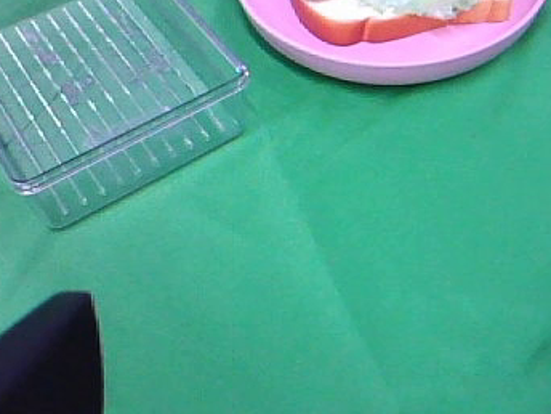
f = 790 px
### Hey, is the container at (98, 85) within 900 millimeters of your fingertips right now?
yep

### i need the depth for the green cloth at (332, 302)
396 millimeters

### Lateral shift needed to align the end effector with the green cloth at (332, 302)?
4 millimeters right

